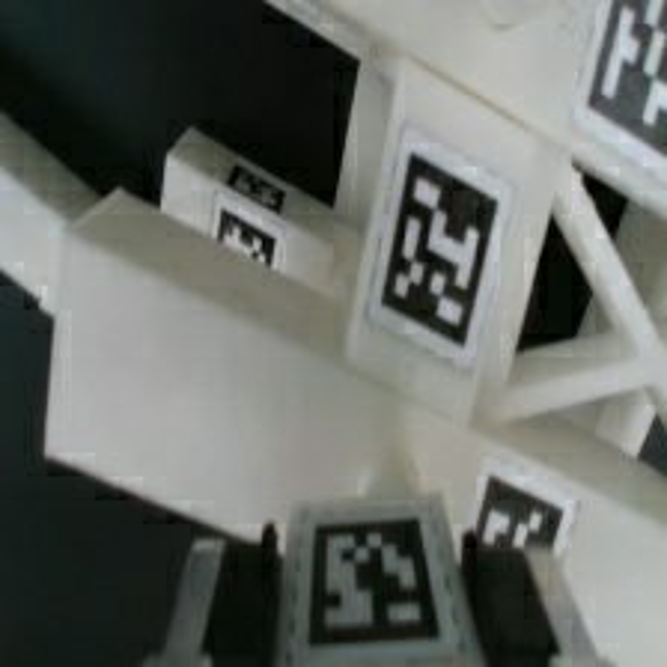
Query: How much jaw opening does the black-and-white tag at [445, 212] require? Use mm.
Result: The black-and-white tag at [445, 212]: about 24 mm.
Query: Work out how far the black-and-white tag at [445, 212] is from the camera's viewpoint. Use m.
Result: The black-and-white tag at [445, 212] sits about 0.100 m away.
